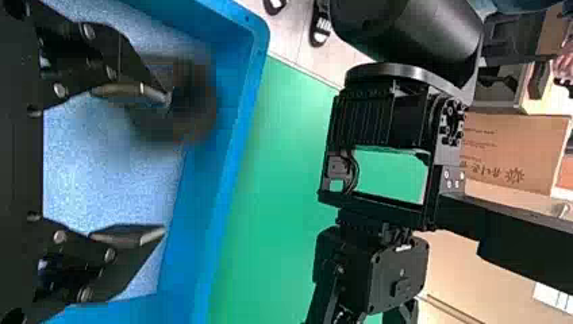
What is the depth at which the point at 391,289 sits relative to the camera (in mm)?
207

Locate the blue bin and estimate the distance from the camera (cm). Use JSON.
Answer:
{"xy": [226, 155], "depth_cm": 31.1}

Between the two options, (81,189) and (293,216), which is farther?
(293,216)

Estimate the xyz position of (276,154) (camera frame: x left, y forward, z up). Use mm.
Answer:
(19, 489, 17)

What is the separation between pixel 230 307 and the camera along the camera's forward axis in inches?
19.18

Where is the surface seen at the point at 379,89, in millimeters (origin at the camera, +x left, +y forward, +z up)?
(-65, 209, 54)

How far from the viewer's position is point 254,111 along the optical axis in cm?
44.7

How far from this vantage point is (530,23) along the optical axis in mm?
1811

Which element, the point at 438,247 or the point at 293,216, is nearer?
the point at 293,216

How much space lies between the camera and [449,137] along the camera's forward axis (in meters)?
0.196

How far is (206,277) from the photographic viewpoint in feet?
1.058

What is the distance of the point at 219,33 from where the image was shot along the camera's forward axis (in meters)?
0.322

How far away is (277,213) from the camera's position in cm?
51.7

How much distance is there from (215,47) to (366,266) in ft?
0.995

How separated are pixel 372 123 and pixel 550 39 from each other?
231.5 cm

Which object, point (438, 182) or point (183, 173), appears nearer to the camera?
point (438, 182)

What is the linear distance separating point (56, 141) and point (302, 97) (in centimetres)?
34.7

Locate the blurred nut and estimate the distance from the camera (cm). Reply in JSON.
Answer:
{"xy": [192, 101], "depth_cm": 31.7}

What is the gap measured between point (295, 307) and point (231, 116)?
1.487ft
